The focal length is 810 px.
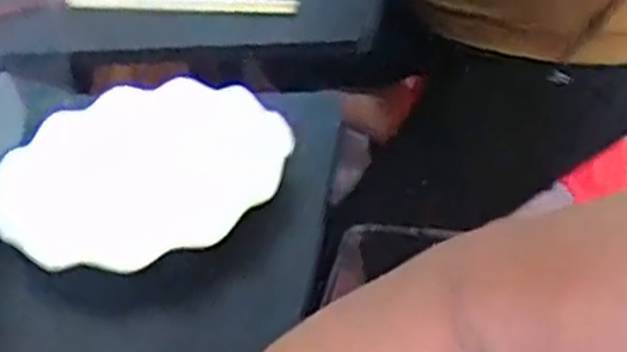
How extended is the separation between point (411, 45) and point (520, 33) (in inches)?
6.36

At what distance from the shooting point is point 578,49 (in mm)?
905

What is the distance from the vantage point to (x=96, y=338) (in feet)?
1.55

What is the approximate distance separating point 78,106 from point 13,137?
5.3cm

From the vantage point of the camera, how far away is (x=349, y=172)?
1.51 metres

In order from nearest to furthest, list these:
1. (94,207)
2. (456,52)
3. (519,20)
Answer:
(94,207)
(519,20)
(456,52)

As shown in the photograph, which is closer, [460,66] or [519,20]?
[519,20]

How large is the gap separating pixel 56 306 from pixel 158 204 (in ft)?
0.32

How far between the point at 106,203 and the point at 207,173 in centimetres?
7.2

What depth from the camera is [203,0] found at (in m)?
0.74

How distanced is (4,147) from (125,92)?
0.09m

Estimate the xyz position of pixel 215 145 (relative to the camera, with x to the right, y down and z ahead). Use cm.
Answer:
(-6.7, -2.1, 55.5)

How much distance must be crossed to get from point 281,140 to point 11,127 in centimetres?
19.8

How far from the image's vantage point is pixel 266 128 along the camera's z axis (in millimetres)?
544

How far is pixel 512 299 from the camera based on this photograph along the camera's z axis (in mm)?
331

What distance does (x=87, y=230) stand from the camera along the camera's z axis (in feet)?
1.72

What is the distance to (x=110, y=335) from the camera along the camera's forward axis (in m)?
0.47

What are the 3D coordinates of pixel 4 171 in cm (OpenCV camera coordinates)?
(-21.3, -0.3, 55.5)

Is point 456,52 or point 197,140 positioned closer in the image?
point 197,140

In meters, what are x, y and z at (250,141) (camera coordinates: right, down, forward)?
(-0.042, -0.023, 0.543)

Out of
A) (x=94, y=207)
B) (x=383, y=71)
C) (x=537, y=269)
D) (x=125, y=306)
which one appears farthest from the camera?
(x=383, y=71)

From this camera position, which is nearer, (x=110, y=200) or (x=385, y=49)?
(x=110, y=200)

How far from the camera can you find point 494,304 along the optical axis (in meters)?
0.33
